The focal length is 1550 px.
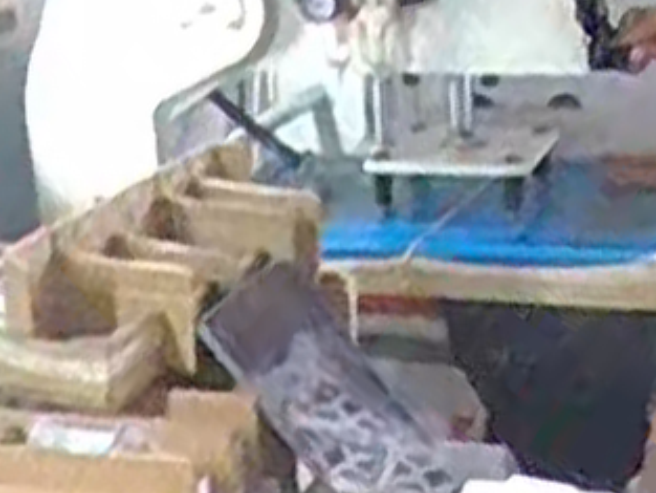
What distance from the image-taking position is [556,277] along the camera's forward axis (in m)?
1.67

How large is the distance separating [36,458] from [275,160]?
3.516 ft

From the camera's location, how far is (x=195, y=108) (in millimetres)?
1888

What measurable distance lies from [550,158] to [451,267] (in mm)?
277

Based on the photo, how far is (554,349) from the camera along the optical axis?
174.5 centimetres

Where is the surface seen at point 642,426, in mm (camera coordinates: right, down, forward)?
(363, 208, 1779)

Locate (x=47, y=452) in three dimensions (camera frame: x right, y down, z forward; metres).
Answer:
(-0.199, 0.146, 1.104)

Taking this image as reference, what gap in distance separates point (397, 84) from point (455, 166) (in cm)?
12.2

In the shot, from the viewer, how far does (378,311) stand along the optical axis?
1790 millimetres

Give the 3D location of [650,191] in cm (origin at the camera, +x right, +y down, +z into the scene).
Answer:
(40.8, -6.9, 196.2)

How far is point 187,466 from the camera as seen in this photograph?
1.07 m

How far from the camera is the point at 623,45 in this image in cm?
172.6

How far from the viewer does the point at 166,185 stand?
1.40 meters

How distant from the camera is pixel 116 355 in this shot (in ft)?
3.80

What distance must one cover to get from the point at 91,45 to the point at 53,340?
80.5 centimetres

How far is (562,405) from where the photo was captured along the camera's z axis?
1.79m

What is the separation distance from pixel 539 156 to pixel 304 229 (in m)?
0.62

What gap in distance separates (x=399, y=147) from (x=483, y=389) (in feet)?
1.01
